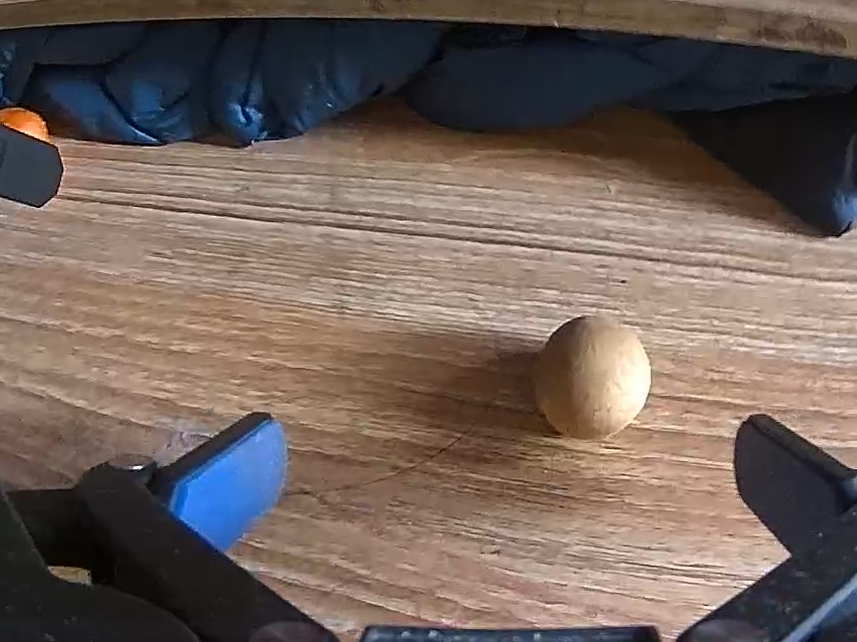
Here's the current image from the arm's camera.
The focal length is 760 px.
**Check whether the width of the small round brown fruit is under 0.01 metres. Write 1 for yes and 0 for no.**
0

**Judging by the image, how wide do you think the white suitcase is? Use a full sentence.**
I don't see any white suitcase in this image.

